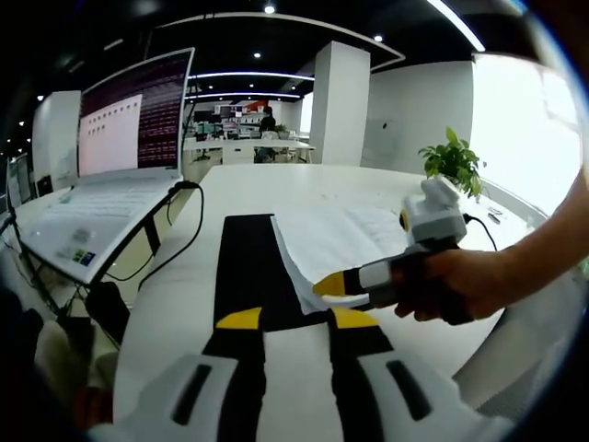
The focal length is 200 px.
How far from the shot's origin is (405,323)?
21.1 centimetres

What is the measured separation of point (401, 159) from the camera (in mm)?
2768

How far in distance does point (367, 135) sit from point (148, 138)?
4.00m

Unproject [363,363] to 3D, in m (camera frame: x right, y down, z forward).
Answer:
(0.026, 0.055, 0.057)

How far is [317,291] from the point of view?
0.734 feet

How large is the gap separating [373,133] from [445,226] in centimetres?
387.5

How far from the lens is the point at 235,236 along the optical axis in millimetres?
387

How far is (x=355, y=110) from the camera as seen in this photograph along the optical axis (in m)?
2.62

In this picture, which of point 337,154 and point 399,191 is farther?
point 337,154

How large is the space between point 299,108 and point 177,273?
7.07 m

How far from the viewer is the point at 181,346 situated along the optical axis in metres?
0.16

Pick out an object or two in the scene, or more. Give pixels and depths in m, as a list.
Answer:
- folder (241, 267): 0.304 m

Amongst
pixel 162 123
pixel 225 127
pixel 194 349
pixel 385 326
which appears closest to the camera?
pixel 194 349

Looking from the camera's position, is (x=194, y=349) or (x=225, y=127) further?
(x=225, y=127)

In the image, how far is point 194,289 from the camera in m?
0.25

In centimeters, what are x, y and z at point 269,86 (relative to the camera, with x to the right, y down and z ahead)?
(-94.1, -464.7, 546.3)

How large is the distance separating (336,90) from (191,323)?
123.30 inches

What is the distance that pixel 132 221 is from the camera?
0.555ft
